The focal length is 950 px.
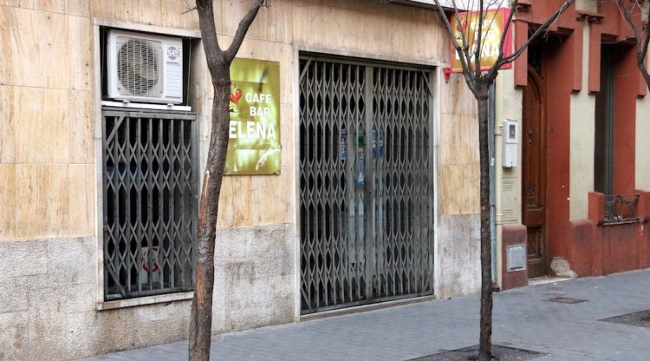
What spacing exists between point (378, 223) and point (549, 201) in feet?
14.7

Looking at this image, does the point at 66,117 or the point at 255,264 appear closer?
the point at 66,117

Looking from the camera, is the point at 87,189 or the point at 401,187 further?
the point at 401,187

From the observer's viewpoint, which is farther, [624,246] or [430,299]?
[624,246]

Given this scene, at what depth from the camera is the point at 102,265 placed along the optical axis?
9.15 m

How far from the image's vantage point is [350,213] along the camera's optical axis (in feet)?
39.6

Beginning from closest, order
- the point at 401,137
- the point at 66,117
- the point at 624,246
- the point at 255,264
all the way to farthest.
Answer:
the point at 66,117
the point at 255,264
the point at 401,137
the point at 624,246

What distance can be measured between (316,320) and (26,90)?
4.59 m

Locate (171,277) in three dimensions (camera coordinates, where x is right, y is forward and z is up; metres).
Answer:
(-1.62, 9.98, -1.02)

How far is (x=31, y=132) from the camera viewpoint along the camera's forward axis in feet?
28.3

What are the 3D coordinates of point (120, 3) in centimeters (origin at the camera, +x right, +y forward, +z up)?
(-203, 941, 175)

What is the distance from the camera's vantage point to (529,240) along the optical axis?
15.7 metres

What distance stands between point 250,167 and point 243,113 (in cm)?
61

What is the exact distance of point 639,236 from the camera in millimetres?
17031

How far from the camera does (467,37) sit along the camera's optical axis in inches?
477

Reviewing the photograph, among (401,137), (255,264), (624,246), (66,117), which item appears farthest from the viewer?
(624,246)

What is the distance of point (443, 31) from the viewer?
13383mm

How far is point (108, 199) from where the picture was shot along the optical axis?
30.7ft

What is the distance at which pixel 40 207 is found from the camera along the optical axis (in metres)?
8.70

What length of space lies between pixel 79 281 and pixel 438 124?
239 inches

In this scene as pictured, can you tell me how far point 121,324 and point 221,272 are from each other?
4.54ft

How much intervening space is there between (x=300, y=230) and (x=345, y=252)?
3.14 feet

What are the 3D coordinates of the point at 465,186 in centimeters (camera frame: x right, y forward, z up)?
(205, 1376, -8)
